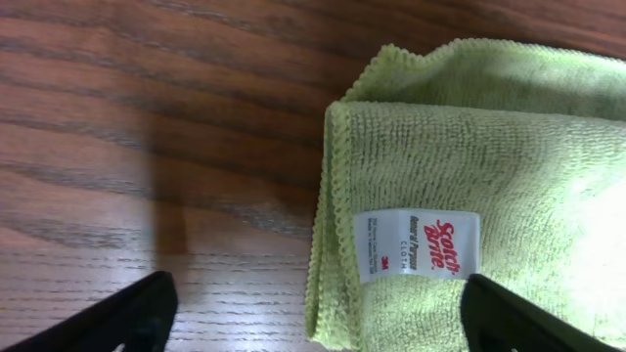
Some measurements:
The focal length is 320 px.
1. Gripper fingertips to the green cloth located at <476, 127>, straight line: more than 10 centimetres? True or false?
false
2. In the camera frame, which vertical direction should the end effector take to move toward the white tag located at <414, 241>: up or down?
up
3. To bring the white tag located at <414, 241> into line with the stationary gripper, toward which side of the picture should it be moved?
left
